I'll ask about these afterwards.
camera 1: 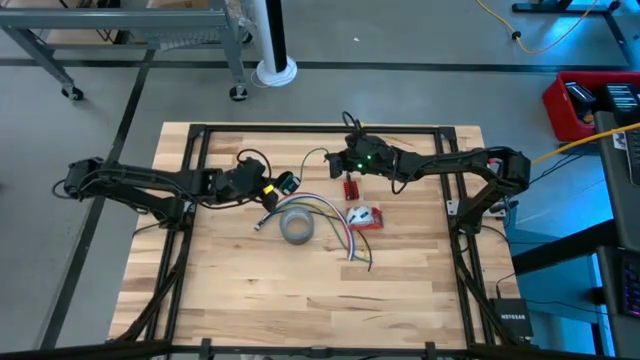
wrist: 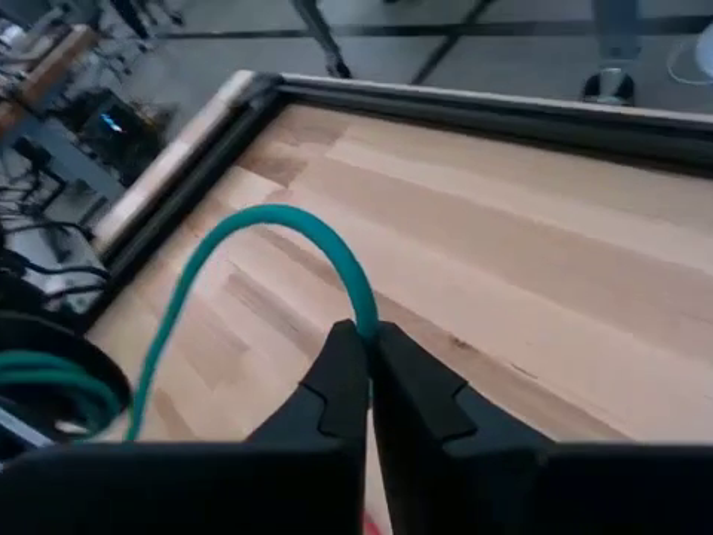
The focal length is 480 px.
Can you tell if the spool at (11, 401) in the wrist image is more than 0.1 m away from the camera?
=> Yes.
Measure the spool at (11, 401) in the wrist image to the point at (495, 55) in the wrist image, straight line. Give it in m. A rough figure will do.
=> 1.85
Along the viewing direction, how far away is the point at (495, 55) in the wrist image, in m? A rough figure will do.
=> 1.72
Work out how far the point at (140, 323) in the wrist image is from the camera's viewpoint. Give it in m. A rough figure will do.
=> 0.46
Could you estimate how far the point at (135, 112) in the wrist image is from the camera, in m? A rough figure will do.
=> 2.32
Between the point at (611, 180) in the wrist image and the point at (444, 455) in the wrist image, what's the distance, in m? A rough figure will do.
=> 0.28
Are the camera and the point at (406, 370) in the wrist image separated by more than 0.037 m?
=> Yes.
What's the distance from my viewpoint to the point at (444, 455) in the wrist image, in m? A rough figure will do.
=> 0.06
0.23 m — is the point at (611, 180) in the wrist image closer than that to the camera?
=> No.
